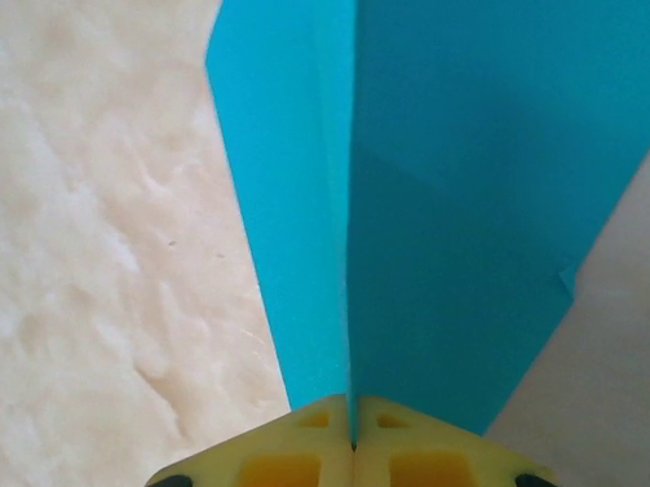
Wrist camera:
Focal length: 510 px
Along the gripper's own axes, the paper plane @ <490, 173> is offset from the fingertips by 2.6 cm to the right, 4.1 cm up and 2.0 cm forward.
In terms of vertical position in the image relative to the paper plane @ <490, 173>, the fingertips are further down.
